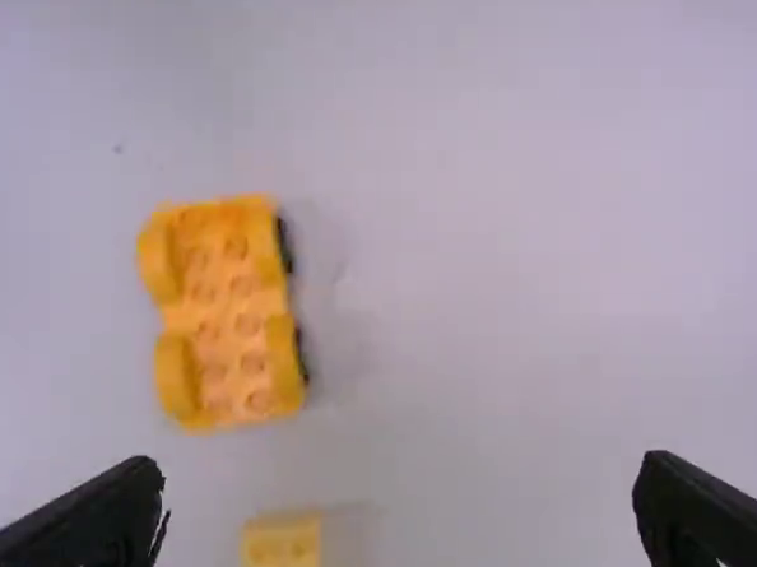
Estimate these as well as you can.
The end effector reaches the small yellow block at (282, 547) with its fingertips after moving 5 cm to the left, 10 cm down and 6 cm forward.
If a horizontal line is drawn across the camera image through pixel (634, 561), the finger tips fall above it.
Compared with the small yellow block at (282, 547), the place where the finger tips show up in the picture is higher.
